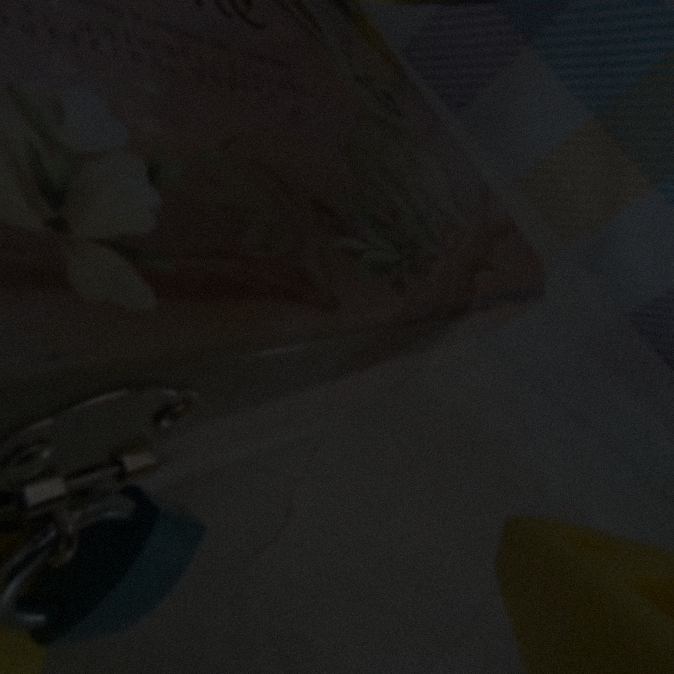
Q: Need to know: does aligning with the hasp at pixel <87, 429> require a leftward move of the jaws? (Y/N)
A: Y
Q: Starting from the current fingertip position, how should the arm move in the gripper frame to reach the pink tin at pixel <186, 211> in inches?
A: 0.5 left, 2.2 up and 0.2 forward
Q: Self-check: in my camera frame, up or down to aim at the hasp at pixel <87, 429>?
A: up
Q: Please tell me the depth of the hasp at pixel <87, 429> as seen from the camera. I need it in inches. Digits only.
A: 2.5
